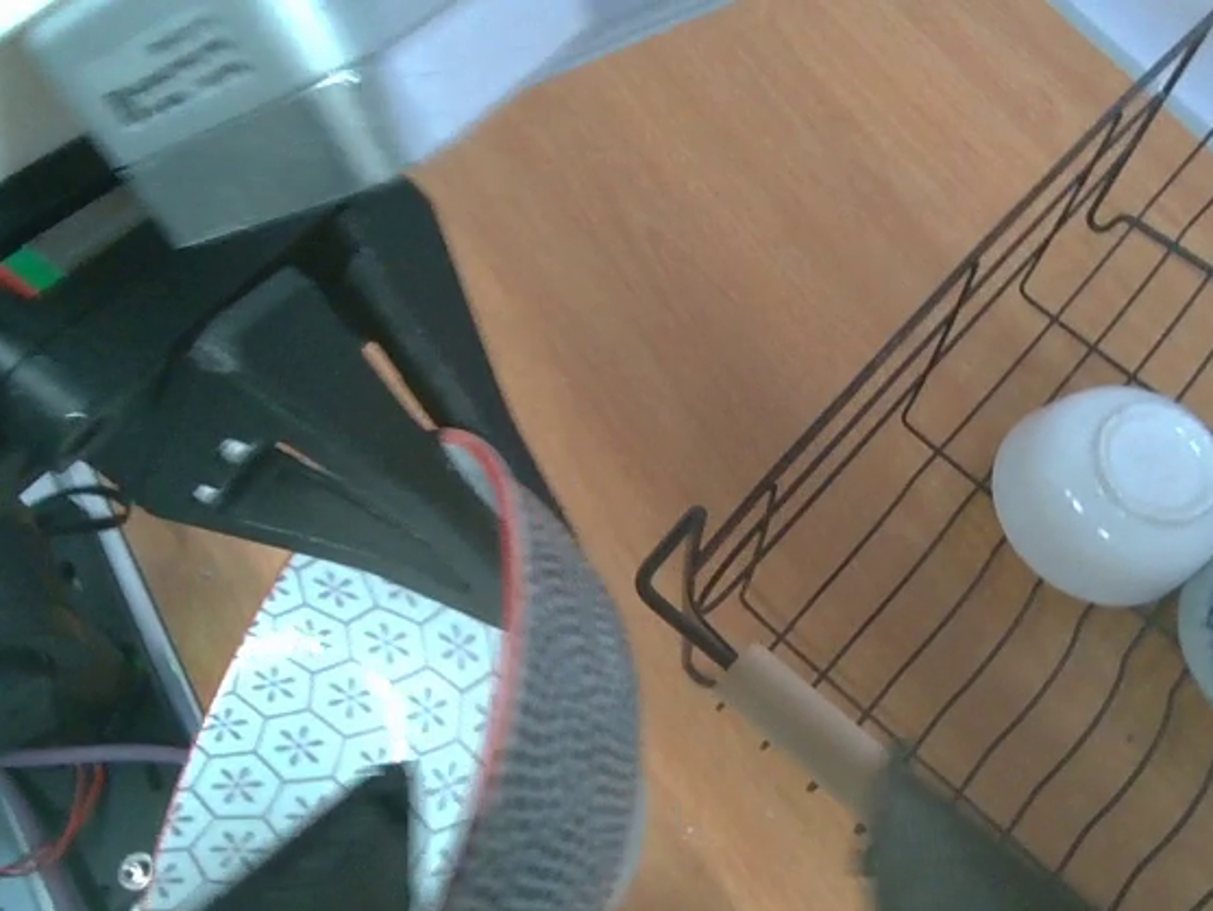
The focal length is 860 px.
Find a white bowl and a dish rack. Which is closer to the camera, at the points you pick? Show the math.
White bowl: at (1111, 480), depth ~ 38.9 cm
Dish rack: at (1146, 266), depth ~ 52.1 cm
Depths: 38.9 < 52.1
Answer: white bowl
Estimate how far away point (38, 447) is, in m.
0.113
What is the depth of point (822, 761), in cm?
21.7
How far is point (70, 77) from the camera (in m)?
0.085
